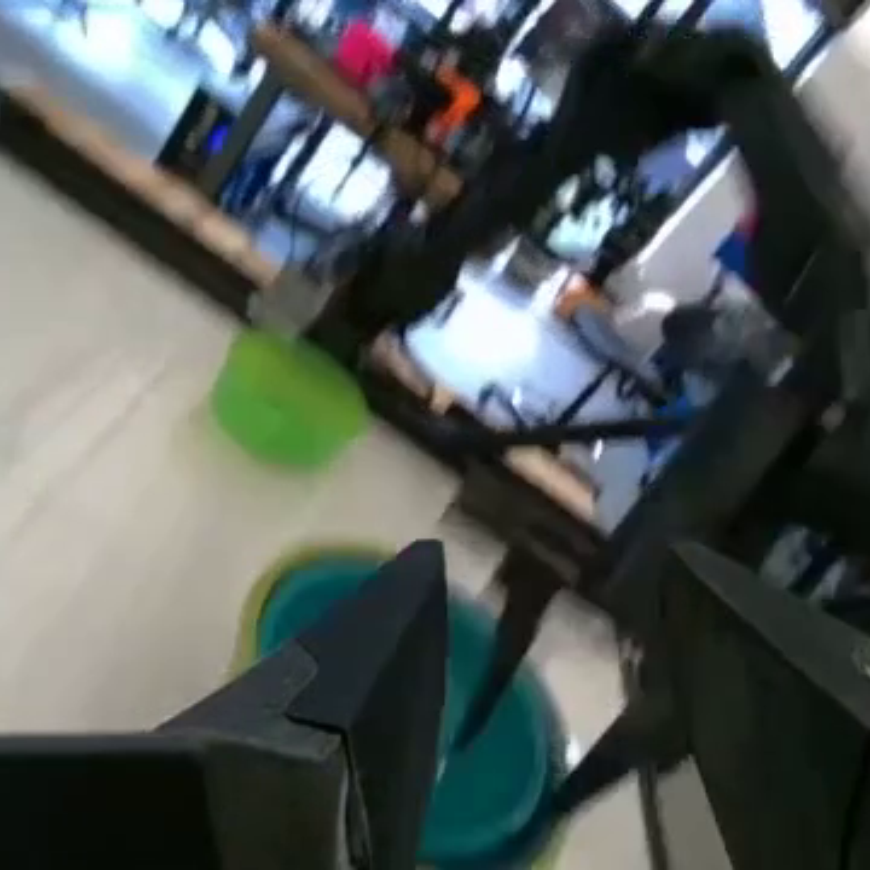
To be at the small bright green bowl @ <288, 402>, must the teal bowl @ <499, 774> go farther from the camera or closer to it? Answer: Farther
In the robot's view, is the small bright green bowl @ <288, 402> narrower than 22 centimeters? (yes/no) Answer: Yes
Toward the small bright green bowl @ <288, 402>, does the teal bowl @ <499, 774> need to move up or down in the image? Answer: Up
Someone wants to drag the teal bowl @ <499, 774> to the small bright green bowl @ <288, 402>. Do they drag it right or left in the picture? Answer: Left
